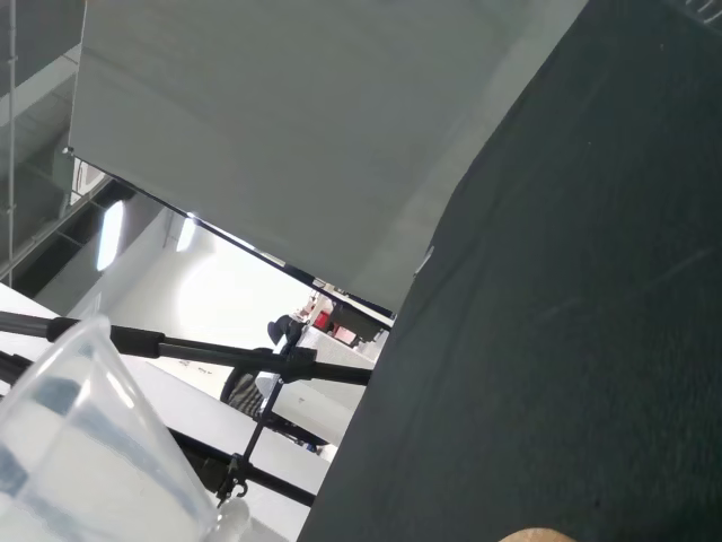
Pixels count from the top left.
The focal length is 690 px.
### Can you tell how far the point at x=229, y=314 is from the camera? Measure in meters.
Measured from the camera, the point at x=229, y=314 is 6.373 m away.

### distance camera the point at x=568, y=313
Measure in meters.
The camera is separated from the point at x=568, y=313 by 0.290 m.

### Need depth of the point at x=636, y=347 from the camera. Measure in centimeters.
In camera coordinates, the point at x=636, y=347 has a depth of 21.8 cm.

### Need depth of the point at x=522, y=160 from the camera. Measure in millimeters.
The distance from the camera to the point at x=522, y=160 is 572 mm.

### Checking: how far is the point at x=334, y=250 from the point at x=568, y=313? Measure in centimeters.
Measured in 3D, the distance from the point at x=334, y=250 to the point at x=568, y=313 is 171.1 cm.

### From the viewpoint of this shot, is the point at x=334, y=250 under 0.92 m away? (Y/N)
N

